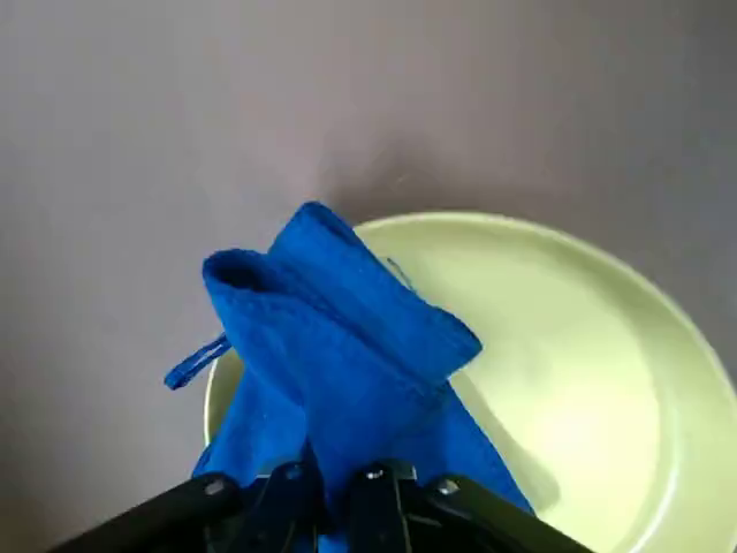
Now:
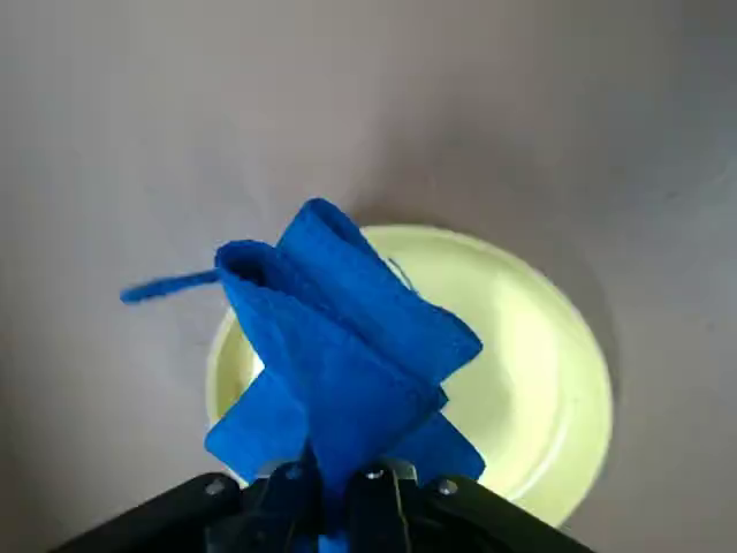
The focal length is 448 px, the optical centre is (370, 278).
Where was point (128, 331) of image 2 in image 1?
[148, 403]
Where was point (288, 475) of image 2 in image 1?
on the gripper
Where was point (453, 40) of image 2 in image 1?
[510, 23]
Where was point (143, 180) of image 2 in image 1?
[153, 231]
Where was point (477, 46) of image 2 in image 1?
[542, 26]
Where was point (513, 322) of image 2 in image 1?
[616, 377]
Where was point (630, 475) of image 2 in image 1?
out of view
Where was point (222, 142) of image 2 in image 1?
[237, 179]
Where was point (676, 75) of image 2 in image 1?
out of view
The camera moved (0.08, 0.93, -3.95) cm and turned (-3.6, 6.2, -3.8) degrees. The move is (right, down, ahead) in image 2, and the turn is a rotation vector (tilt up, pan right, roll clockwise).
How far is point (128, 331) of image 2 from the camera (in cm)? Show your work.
Same point in image 1: (148, 403)
Lens distortion: small
With the camera's turn undone = (148, 403) rotated by (3.6, -6.2, 3.8) degrees = (80, 363)
Disparity in x = 80 - 128 = -48 px
Pixels from centre = 80 - 370 = -290 px
Depth = (focal length * move right - pixels from centre * move ahead) / disparity = (448 * 0.08 - (-290) * (-3.95)) / (-48) = (35.84 - 1145.5) / (-48) = -1109.66 / (-48) = 23.1 cm
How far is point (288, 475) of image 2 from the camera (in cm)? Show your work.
Same point in image 1: it moves with the camera, so can't triangulate
Depth by eye ~ 10.9 cm
